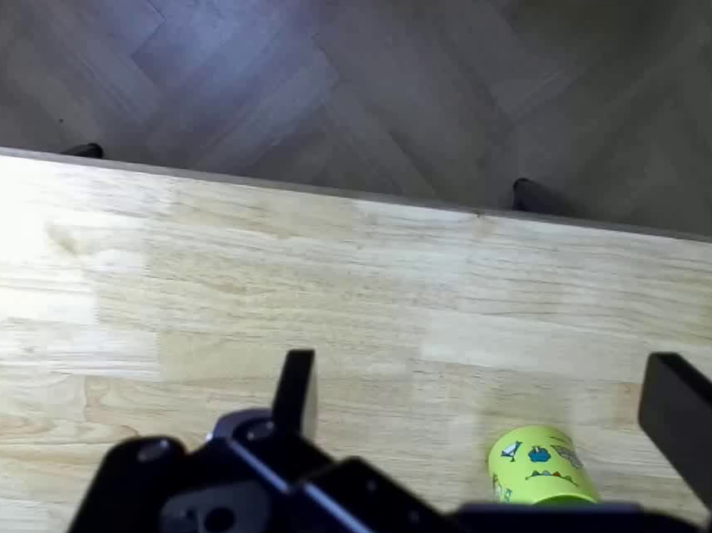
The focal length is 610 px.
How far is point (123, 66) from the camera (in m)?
1.332
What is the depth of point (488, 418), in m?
0.571
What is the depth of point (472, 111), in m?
1.372
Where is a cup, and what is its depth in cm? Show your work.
Pixel: (536, 468)
Endpoints: (488, 465), (583, 465)
Size in pixels = 583 - 488 = 95 px
Physical size ≈ 8.4 cm
Distance = focal length * physical size / size in pixels = 610 * 8.4 / 95 = 53.9 cm
